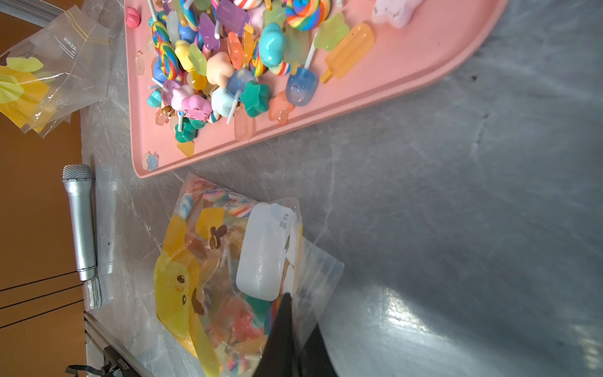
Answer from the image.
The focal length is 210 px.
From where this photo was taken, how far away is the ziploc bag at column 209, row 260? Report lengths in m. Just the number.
0.156
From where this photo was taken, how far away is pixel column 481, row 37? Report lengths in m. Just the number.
0.081
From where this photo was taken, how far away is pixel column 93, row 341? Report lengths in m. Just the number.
0.505
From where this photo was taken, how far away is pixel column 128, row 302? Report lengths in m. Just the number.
0.359
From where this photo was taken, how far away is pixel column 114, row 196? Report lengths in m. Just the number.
0.397
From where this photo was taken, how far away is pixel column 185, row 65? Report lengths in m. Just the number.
0.173
